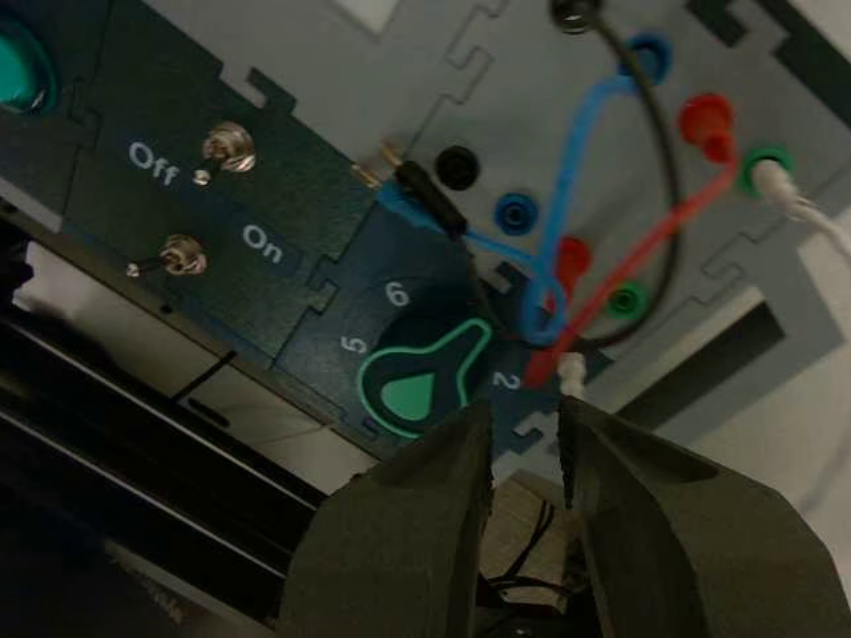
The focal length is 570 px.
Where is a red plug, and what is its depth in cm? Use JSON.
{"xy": [708, 112], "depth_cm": 14.9}
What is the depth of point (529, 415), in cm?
22.3
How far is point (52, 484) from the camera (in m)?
0.328
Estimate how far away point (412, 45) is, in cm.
16.0
